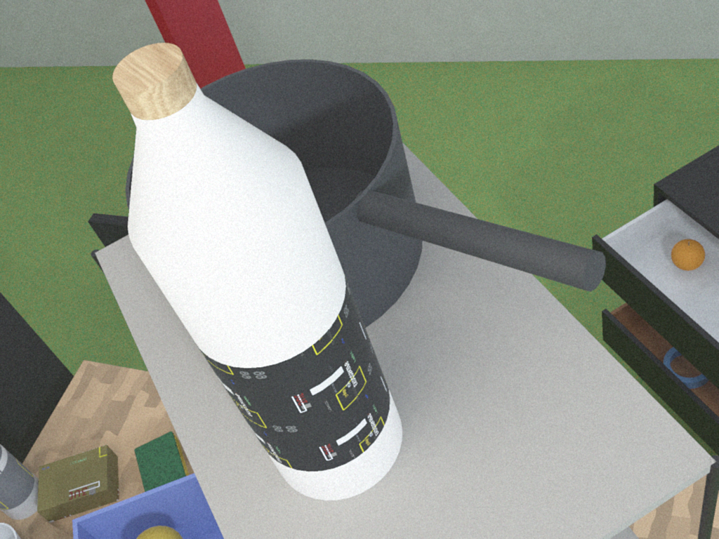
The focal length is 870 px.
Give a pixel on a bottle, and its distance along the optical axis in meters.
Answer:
(255, 280), 0.394 meters

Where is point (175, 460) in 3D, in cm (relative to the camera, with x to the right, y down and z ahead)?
(-30.8, 31.8, 145.5)

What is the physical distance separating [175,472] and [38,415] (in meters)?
0.433

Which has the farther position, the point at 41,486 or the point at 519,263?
the point at 41,486

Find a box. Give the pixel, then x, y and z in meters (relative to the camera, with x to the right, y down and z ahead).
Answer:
(78,483), at (-0.469, 0.357, 1.452)

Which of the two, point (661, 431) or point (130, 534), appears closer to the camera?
point (661, 431)

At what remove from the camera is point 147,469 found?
4.780 ft

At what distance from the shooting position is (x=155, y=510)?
1292mm

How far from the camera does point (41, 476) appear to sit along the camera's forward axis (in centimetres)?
147.9

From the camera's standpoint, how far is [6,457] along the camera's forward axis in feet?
4.643

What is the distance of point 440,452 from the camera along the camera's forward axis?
22.04 inches

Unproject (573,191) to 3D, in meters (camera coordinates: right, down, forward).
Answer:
(0.667, -0.242, 2.718)

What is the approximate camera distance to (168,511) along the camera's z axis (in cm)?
130.5

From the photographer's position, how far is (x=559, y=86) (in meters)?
3.046

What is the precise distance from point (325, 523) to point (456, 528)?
83mm

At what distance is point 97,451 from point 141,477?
0.097 metres

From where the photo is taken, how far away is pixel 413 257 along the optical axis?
652 mm

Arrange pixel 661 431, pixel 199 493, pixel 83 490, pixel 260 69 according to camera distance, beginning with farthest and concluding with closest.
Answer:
pixel 83 490 → pixel 199 493 → pixel 260 69 → pixel 661 431

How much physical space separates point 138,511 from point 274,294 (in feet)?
3.226
